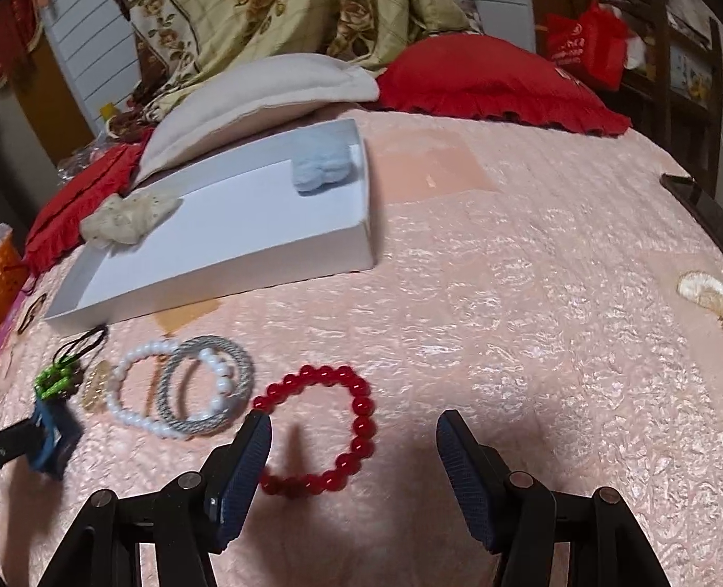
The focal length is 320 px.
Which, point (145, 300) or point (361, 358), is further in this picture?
point (145, 300)

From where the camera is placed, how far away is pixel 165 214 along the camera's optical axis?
1.031 ft

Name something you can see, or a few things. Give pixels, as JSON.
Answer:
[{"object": "shell pendant", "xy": [702, 289]}, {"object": "red bead bracelet", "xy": [361, 407]}]

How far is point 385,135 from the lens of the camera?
330 millimetres

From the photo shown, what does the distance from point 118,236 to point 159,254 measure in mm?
78

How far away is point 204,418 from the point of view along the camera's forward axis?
14.1cm

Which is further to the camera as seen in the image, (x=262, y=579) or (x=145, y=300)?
(x=145, y=300)

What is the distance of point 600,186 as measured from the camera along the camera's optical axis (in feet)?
0.729

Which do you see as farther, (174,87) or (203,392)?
(174,87)

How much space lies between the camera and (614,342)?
0.426ft

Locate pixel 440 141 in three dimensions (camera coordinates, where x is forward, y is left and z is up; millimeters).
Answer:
(302, -82, 159)

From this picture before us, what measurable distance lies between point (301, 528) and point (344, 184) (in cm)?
24.9

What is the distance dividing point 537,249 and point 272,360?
0.564 ft

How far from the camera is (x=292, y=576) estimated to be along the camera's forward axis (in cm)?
8.9

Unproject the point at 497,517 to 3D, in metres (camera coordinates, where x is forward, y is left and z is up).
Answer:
(0.058, -0.033, -0.052)

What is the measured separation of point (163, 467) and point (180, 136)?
0.466m

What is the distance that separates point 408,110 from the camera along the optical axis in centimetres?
37.9

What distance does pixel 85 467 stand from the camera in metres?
0.132
